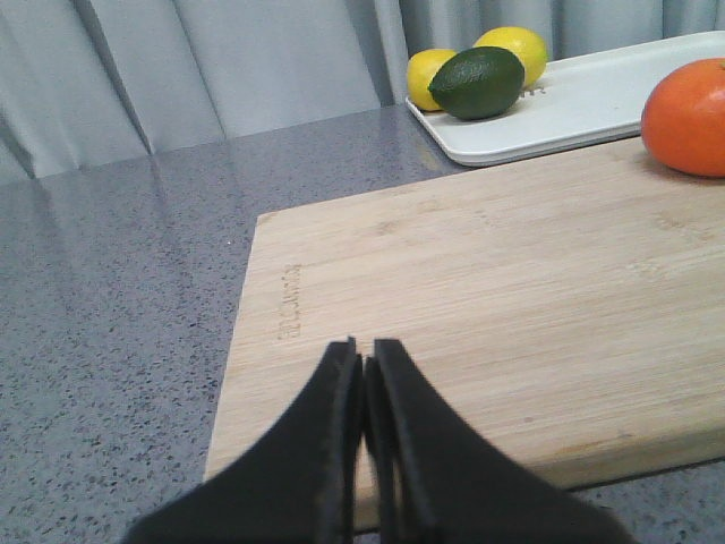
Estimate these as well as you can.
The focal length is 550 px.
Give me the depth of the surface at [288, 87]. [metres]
0.641 metres from the camera.
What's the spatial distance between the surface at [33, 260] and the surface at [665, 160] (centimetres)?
43.2 centimetres or so.
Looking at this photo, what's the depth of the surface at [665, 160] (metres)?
I'd estimate 0.305 metres.
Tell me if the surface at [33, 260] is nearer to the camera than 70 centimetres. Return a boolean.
true
